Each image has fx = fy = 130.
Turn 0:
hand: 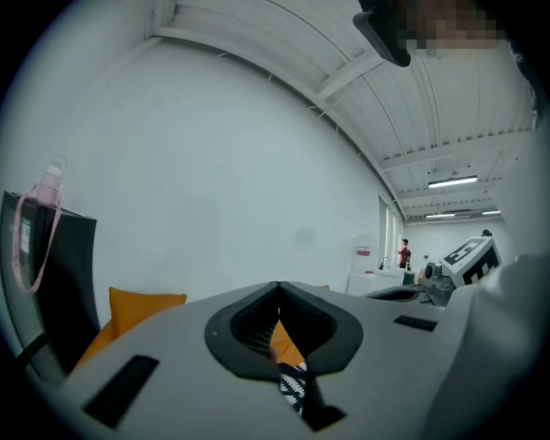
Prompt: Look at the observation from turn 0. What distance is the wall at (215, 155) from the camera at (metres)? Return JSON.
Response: {"answer_m": 0.694}

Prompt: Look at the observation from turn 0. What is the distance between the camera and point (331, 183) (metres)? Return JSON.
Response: {"answer_m": 1.326}

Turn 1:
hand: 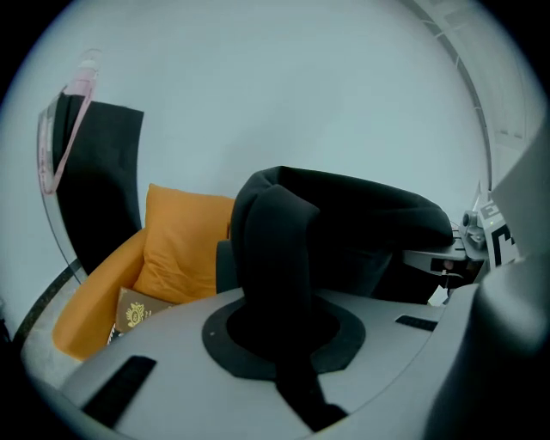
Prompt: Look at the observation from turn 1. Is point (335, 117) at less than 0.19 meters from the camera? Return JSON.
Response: {"answer": false}

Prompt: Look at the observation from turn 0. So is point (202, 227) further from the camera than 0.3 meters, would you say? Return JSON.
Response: {"answer": true}

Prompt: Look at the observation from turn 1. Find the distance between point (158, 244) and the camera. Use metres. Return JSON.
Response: {"answer_m": 0.343}

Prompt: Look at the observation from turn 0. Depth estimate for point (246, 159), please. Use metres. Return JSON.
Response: {"answer_m": 0.804}

